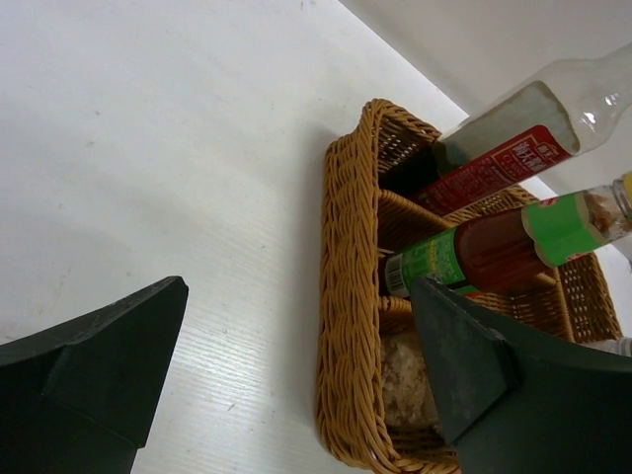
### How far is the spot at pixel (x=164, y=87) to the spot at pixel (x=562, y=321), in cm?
42.6 centimetres

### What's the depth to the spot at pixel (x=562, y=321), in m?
0.386 metres

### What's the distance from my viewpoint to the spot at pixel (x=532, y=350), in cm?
7.5 centimetres

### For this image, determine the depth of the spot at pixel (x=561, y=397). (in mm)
60 millimetres

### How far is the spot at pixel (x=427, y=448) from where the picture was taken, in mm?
290 millimetres

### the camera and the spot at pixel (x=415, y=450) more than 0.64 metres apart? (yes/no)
No

